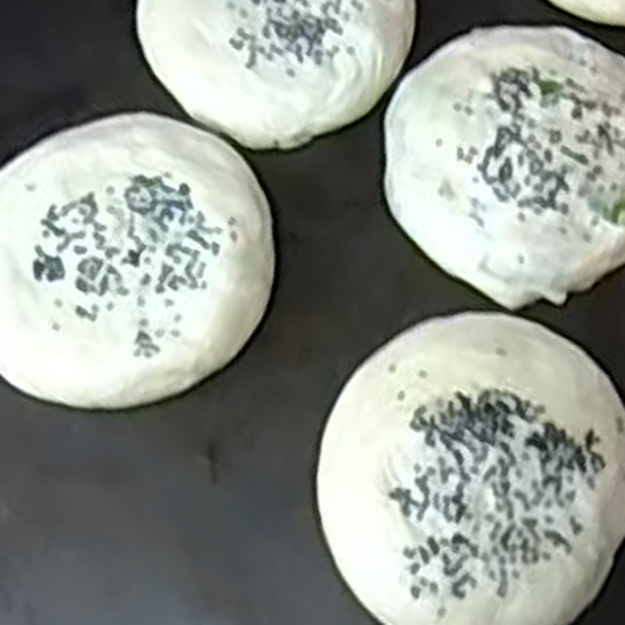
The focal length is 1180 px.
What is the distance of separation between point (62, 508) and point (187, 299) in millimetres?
94

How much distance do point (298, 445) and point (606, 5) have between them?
9.46 inches

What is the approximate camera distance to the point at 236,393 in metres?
0.485

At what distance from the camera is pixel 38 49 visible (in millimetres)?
538

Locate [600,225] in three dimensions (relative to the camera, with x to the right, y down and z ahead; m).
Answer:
(0.118, -0.036, 0.476)

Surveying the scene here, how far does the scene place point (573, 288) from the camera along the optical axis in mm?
478

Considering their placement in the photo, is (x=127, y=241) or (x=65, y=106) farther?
(x=65, y=106)

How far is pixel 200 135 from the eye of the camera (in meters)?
0.501

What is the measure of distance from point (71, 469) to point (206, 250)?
0.100 m

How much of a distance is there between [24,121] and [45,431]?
140 mm

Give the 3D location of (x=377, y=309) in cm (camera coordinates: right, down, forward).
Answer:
(2.7, -0.1, 48.4)

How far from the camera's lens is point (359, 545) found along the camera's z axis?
440 mm

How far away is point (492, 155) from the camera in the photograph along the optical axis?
48.1 centimetres

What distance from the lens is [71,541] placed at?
1.536ft

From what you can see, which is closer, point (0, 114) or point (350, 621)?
point (350, 621)

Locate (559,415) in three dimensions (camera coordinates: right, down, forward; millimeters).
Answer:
(94, 39, 446)

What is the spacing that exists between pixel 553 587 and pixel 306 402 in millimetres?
121

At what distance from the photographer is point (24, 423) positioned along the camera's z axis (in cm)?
48.1

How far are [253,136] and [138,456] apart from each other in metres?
0.144

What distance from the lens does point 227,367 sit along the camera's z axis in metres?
0.483

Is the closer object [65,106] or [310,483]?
[310,483]
